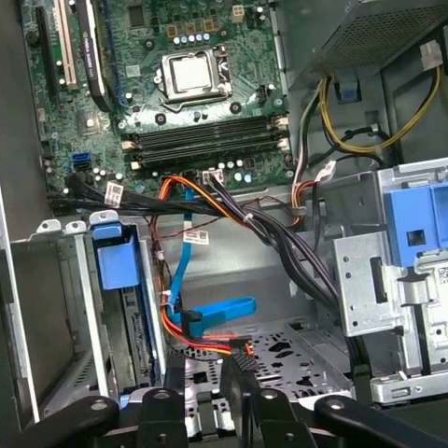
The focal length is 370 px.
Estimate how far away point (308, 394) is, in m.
0.246
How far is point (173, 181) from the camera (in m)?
0.338
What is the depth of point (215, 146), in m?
0.361
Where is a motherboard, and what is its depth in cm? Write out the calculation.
Location: (155, 89)
Edge pixels: (35, 97), (286, 97)
Size in pixels = 286 − 35 = 251 px
Actual size ≈ 25.0 cm
Depth = focal length × actual size ÷ size in pixels = 370 × 25.0 ÷ 251 = 36.9 cm
